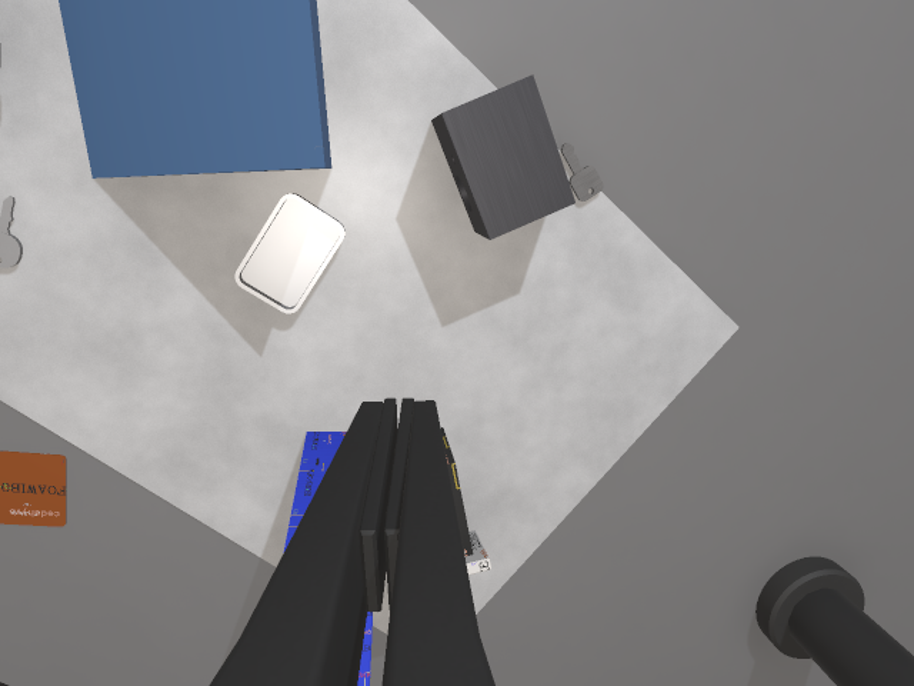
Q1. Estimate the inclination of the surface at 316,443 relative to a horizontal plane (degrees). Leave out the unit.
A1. 90

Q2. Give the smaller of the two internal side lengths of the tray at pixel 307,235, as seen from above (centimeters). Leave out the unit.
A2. 4.0

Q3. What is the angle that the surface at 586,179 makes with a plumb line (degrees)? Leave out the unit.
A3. 90

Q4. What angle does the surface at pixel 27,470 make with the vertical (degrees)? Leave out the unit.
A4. 90

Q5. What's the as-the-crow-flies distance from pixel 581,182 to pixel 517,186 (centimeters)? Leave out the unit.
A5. 7.2

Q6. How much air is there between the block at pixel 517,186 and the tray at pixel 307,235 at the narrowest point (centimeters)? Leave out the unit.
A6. 7.9

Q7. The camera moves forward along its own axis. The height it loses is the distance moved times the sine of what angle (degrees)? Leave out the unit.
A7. 72

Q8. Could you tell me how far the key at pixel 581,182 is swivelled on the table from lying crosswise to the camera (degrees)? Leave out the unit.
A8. 57

